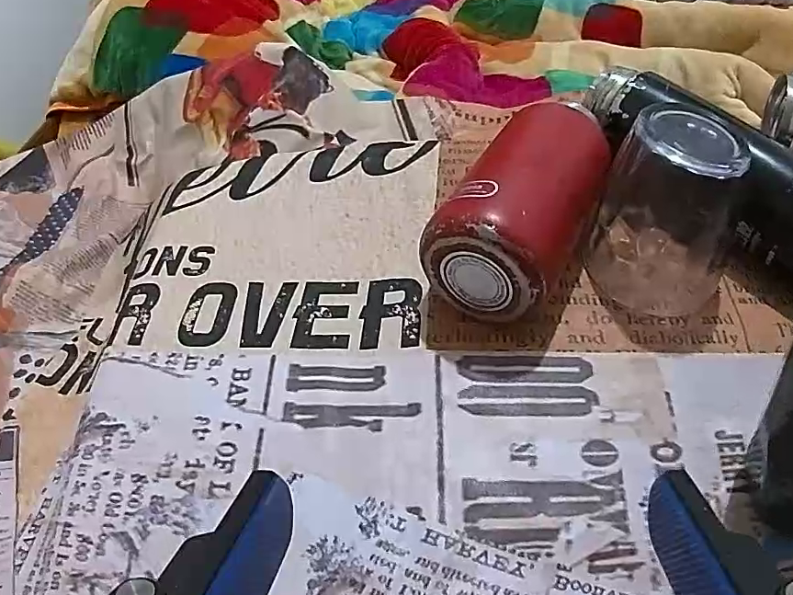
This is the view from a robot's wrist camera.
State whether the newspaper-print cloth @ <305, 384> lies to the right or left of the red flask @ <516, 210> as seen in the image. left
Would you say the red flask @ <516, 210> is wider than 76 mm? nope
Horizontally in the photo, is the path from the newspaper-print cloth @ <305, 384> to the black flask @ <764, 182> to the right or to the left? right
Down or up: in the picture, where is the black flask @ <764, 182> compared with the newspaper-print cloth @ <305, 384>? up
